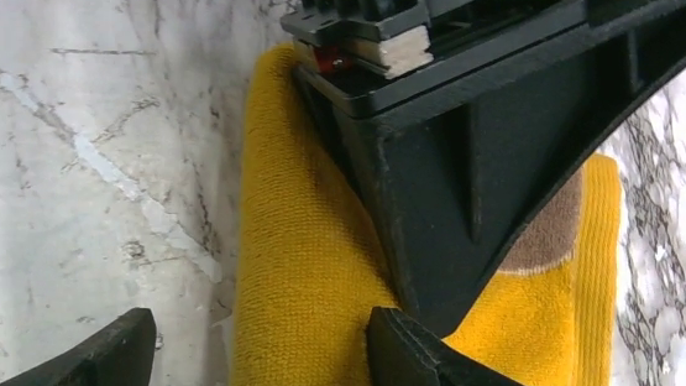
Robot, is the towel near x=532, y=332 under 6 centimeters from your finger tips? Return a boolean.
False

